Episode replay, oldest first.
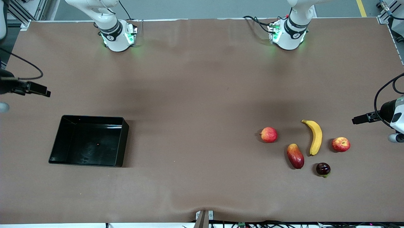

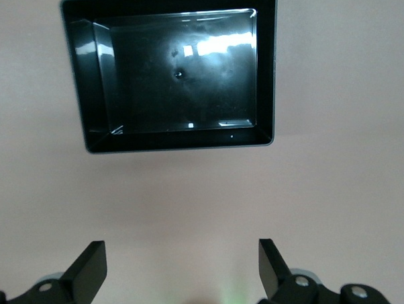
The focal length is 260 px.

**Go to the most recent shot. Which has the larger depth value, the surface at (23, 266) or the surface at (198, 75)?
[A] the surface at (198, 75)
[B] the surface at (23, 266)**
B

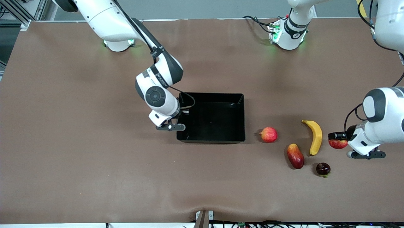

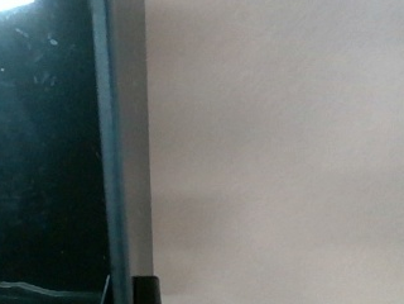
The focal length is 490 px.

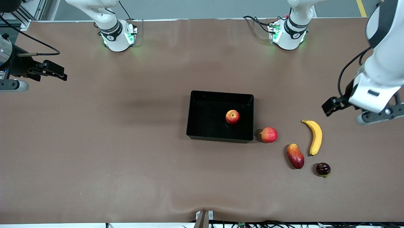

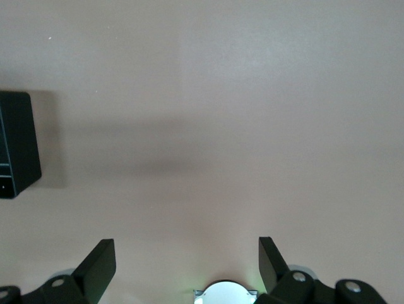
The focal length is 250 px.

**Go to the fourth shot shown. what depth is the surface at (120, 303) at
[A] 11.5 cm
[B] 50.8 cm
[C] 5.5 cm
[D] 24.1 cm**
A

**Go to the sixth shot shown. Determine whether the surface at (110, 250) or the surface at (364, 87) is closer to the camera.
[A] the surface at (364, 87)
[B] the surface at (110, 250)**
B

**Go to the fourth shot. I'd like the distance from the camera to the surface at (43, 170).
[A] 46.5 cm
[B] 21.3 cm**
B

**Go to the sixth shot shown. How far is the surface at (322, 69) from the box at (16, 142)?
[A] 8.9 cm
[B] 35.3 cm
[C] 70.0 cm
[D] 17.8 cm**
C

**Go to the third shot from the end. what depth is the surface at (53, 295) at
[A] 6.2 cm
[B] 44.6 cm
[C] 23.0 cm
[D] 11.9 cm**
C

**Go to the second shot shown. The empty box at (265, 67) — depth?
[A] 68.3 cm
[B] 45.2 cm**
B

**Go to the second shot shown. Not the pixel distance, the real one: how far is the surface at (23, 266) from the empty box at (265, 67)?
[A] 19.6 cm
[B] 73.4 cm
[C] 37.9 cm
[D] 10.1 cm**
B

